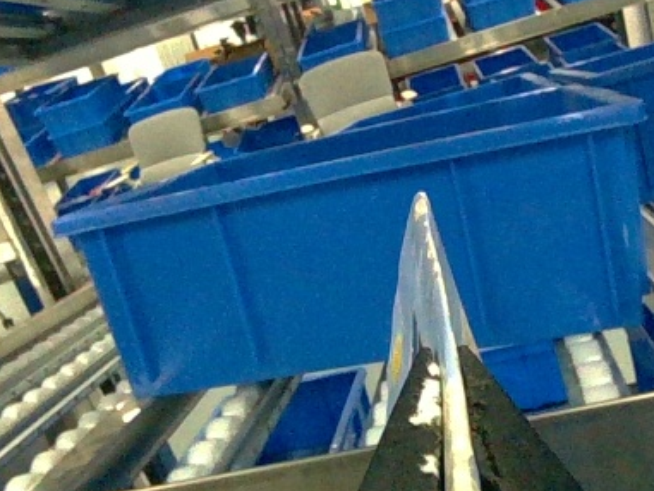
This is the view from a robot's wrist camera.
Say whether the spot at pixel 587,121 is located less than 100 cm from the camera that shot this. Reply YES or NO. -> YES.
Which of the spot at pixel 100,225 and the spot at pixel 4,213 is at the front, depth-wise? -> spot at pixel 100,225
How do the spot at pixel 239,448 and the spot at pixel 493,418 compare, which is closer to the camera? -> spot at pixel 493,418
